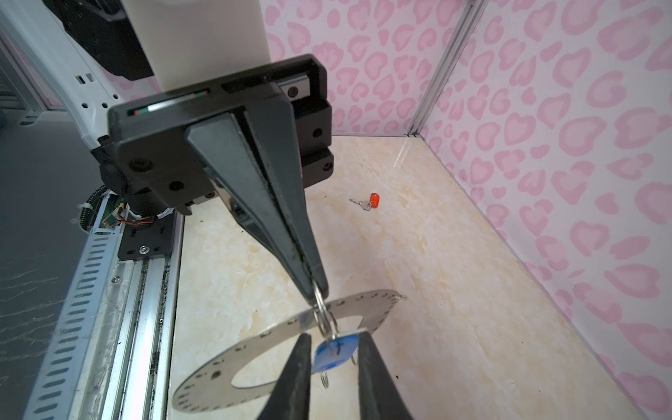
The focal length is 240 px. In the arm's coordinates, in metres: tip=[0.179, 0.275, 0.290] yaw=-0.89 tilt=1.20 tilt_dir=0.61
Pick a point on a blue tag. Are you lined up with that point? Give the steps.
Blue tag: at (330, 361)
Going straight down, the gripper lands at: (331, 345)
Offset right in the image ≈ 0.002 m
Offset up in the image ≈ -0.002 m
Image right, in the arm's axes = (cos(yaw), sin(yaw)) = (cos(-0.89), sin(-0.89)) = (0.629, -0.777)
Image up, in the arm's axes = (-sin(yaw), cos(yaw)) = (0.777, 0.629)
Move = offset right × image right + offset up × image up = 0.002 × (0.629, -0.777) + (-0.002) × (0.777, 0.629) = (0.000, -0.003) m
Goal = tip + move = (0.179, 0.275) + (0.000, -0.003) = (0.179, 0.272) m
Length of the move = √(0.000² + (-0.003)²) = 0.003 m
Lined up (within 0.02 m)? 0.003 < 0.02, so yes
